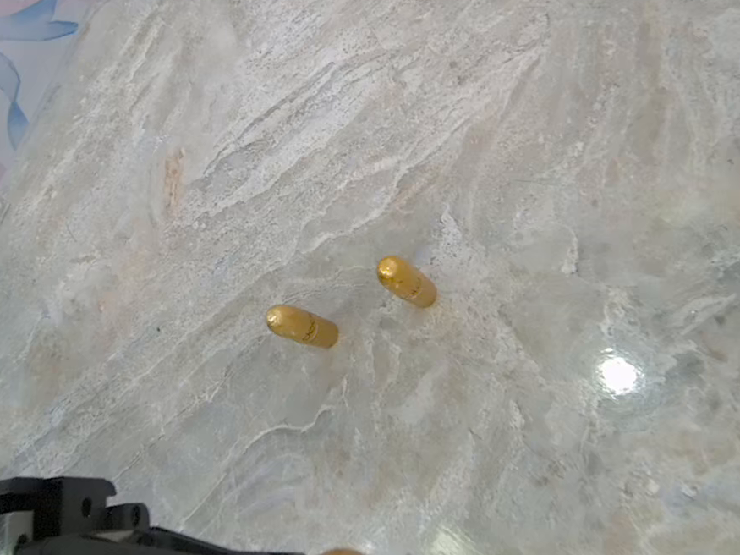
Prompt: Work out how far the spot at (726, 265) is from the camera's viewpoint. Give it in mm. Roughly is fine. Write numbers in words.
Response: Three hundred fourteen millimetres.

Prompt: What is the direct line distance between the spot at (730, 19) and the spot at (372, 167)? Give it in mm. Roughly is fine. Write numbers in words.
Response: Two hundred thirty-two millimetres.

Prompt: How far away does the spot at (584, 46) sit from the point where this was shot? Give it in mm. Roughly is fine. Write numbers in words.
Response: Three hundred sixty-five millimetres.

